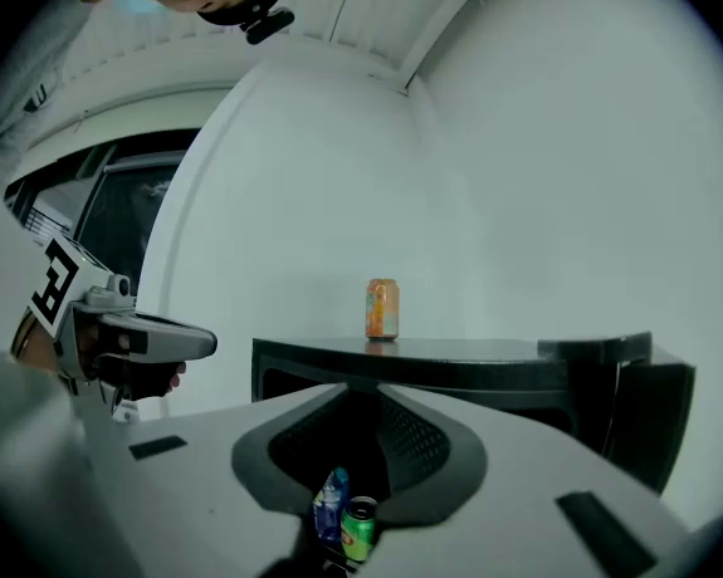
Q1. Distance of the surface at (332, 300) from the lens, in centimetres? Leave out the unit.
A1. 57.9

Q2. What's the spatial distance between the surface at (338, 191) and the surface at (514, 201), in centimetres? Leave out the unit.
A2. 59.9

Q3. Is it the case that the surface at (514, 201) is closer to the camera than the surface at (433, 321)? Return a boolean.
A3. true

Q4. I'd like the distance from the camera to the surface at (338, 191). Answer in centimetres. Leave out the unit.
A4. 66.1

Q5. How much distance separates the camera from the surface at (328, 142), in centimetres? Leave out the unit.
A5. 69.4

